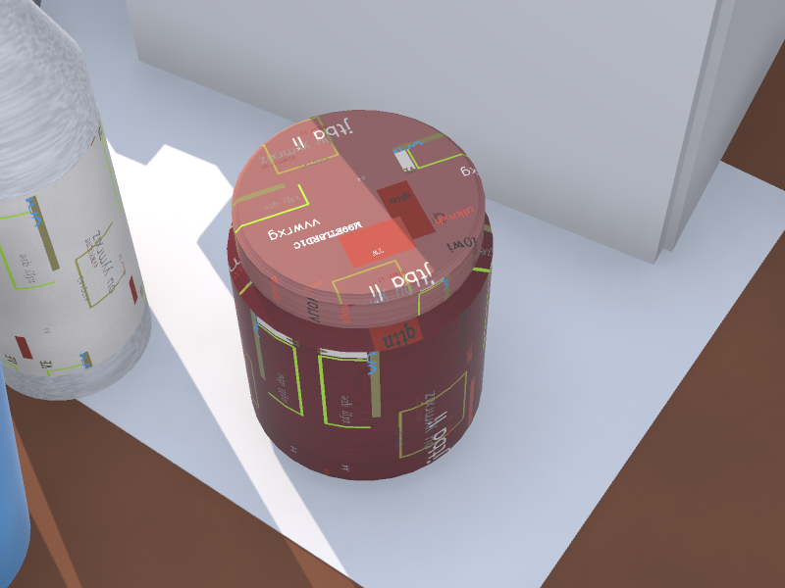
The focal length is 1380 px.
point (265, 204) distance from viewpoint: 37.9 cm
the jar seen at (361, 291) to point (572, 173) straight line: 14.0 cm
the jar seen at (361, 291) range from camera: 36.1 cm
